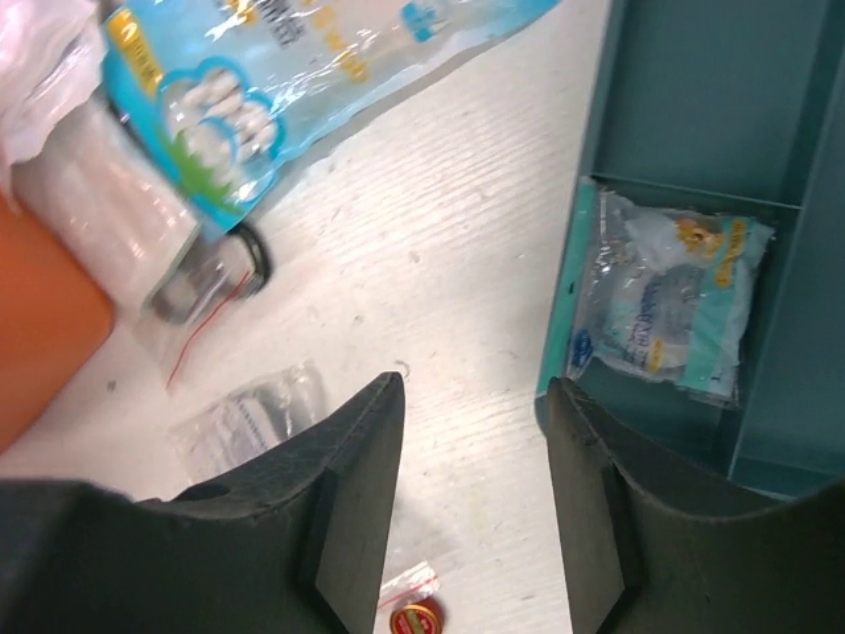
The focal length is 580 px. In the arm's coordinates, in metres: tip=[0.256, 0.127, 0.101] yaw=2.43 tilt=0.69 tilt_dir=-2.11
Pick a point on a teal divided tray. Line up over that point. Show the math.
Teal divided tray: at (840, 118)
Going straight down, the gripper lands at: (507, 315)
Offset right in the picture ≈ 0.124 m
Offset up in the picture ≈ 0.079 m
Picture right, in the arm's axes = (cos(yaw), sin(yaw)) = (cos(2.43), sin(2.43)) = (-0.757, 0.653)
Picture up, in the arm's axes = (-sin(yaw), cos(yaw)) = (-0.653, -0.757)
Move = offset right × picture right + offset up × picture up = 0.124 × (-0.757, 0.653) + 0.079 × (-0.653, -0.757) = (-0.145, 0.021) m
New position = tip + move = (0.256, 0.127) + (-0.145, 0.021) = (0.111, 0.148) m
Distance to move = √((-0.145)² + 0.021²) = 0.147 m
Lined up already (within 0.02 m)? 0.147 ≥ 0.02, so no
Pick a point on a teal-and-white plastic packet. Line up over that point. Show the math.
Teal-and-white plastic packet: at (238, 75)
Going straight down, the gripper lands at: (507, 315)
Offset right in the picture ≈ -0.103 m
Offset up in the picture ≈ 0.095 m
Picture right, in the arm's axes = (cos(yaw), sin(yaw)) = (cos(2.43), sin(2.43)) = (-0.757, 0.653)
Picture up, in the arm's axes = (-sin(yaw), cos(yaw)) = (-0.653, -0.757)
Move = offset right × picture right + offset up × picture up = -0.103 × (-0.757, 0.653) + 0.095 × (-0.653, -0.757) = (0.016, -0.139) m
New position = tip + move = (0.256, 0.127) + (0.016, -0.139) = (0.272, -0.012) m
Distance to move = √(0.016² + (-0.139)²) = 0.140 m
Lined up already (within 0.02 m)? 0.140 ≥ 0.02, so no
